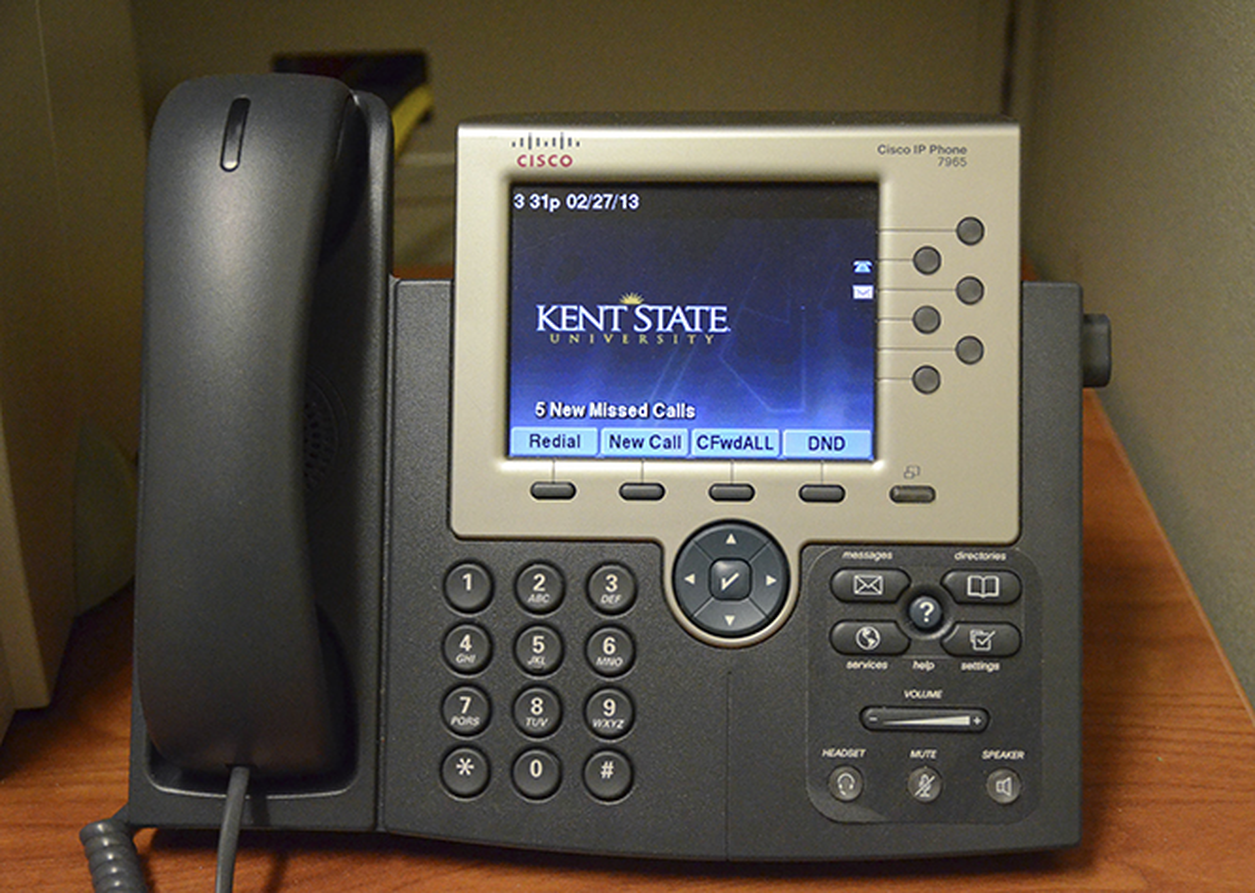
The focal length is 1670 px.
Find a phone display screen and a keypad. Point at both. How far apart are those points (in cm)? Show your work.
Phone display screen: pixel (691, 320), depth ≈ 47.7 cm
Keypad: pixel (540, 680), depth ≈ 46.8 cm
Difference in the image plane ≈ 11.0 cm
Depth difference = 47.7 - 46.8 = 0.9 cm
Distance = √(difference in the image plane² + depth difference²) = √(11.0² + 0.9²) = 11.0 cm
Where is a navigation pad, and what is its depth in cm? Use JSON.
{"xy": [731, 580], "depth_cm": 46.7}
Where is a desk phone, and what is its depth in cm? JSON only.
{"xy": [612, 484], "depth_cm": 47.6}
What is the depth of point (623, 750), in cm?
46.5
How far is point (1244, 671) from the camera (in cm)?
51.8
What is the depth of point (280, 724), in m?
0.46
